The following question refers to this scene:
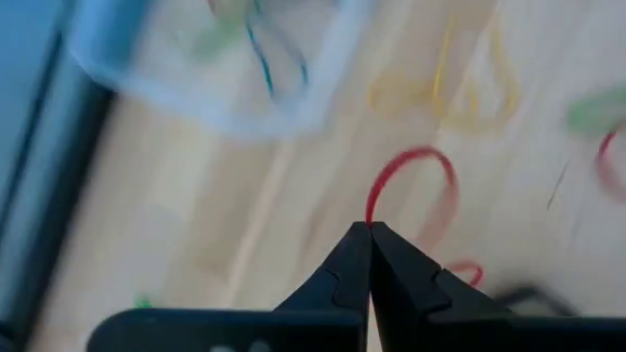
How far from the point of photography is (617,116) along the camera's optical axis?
0.188 m

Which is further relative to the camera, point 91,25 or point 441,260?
point 91,25

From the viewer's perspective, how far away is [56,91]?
293 mm

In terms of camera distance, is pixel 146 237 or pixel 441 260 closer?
pixel 441 260

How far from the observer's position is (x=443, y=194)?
213 mm

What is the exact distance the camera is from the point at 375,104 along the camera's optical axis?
22.6cm

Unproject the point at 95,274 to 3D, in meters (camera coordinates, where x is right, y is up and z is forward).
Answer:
(-0.176, -0.080, 0.287)

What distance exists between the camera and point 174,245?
0.874 ft

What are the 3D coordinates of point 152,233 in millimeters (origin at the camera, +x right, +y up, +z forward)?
(-123, -44, 273)

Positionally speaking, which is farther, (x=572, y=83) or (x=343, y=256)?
(x=572, y=83)

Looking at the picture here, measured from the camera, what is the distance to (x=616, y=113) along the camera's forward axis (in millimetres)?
188

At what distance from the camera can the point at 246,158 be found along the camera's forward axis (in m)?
0.252

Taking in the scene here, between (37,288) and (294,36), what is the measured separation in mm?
299

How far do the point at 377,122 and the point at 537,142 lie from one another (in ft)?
0.310

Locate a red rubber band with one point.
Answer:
(415,179)

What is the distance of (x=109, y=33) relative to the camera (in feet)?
0.920

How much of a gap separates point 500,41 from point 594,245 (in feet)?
0.422

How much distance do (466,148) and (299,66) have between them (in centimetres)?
12.2
